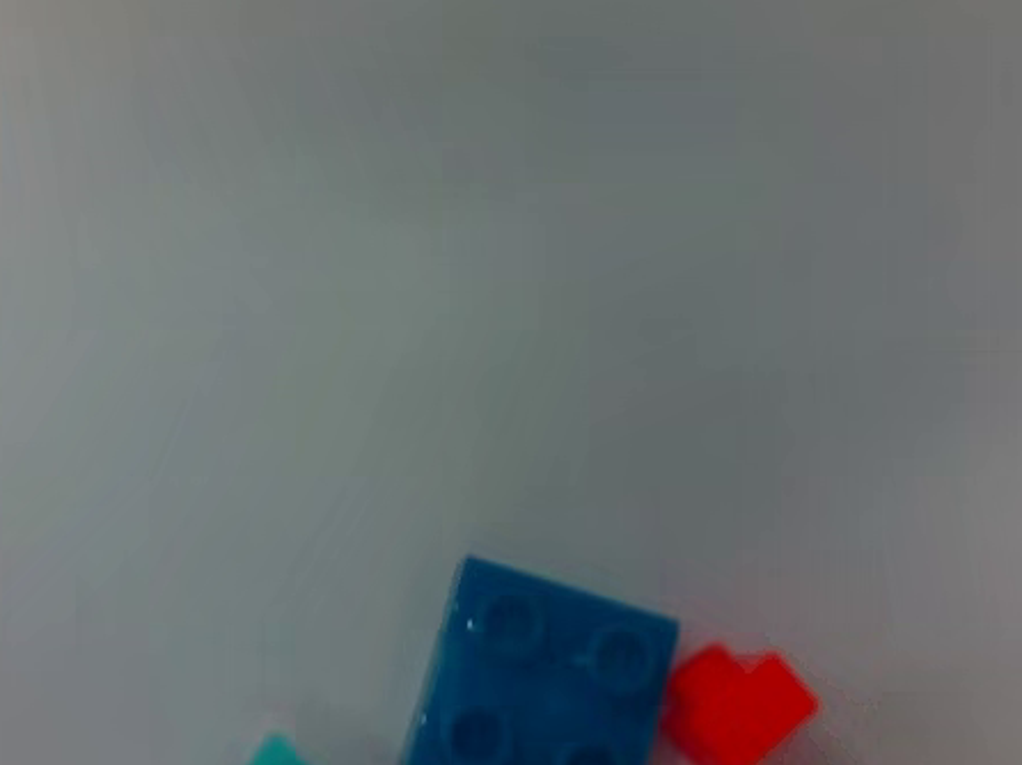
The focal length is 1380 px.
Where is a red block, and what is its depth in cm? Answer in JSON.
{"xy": [736, 708], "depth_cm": 18.9}
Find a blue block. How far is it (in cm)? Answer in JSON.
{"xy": [548, 679], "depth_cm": 18.8}
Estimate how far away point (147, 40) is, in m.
0.218
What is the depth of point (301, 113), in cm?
21.7
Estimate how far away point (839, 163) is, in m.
0.218
